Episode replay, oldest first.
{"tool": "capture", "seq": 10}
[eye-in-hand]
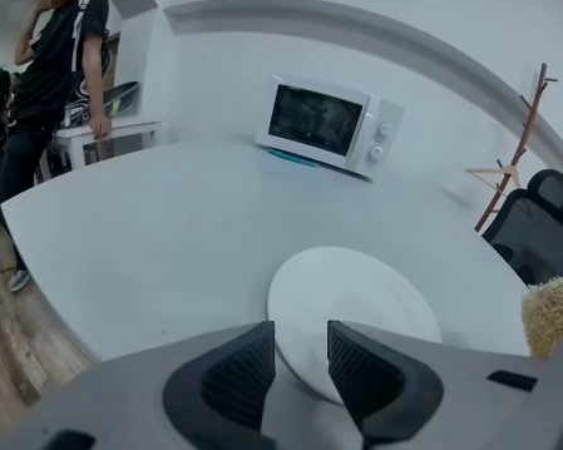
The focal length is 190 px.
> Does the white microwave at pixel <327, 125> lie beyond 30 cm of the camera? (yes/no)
Yes.
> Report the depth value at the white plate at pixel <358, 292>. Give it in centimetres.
15.5 cm.
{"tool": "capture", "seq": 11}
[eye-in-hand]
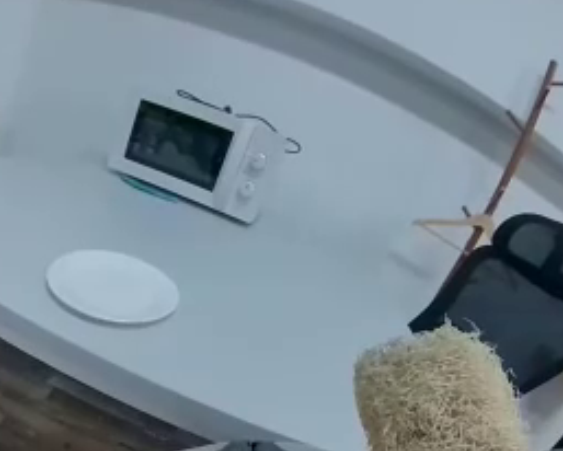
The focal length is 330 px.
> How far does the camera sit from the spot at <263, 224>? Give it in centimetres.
100.0 cm.
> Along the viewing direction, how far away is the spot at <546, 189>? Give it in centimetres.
127.7 cm.
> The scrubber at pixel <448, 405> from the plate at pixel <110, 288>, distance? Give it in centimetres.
34.4 cm.
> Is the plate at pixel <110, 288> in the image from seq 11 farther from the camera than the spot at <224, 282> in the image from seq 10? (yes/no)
Yes.
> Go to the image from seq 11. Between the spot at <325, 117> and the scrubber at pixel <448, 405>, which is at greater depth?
The spot at <325, 117>.
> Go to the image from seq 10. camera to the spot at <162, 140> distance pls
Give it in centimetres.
122.1 cm.
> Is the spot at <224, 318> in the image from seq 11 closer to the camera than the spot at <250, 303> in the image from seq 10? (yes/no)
No.
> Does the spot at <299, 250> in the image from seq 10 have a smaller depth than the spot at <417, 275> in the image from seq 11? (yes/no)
Yes.
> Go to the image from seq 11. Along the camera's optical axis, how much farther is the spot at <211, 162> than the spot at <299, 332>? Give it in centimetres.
39.4 cm.
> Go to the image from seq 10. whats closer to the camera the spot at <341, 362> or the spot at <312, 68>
The spot at <341, 362>.
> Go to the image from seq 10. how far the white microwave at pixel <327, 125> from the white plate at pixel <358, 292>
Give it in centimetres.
52.9 cm.
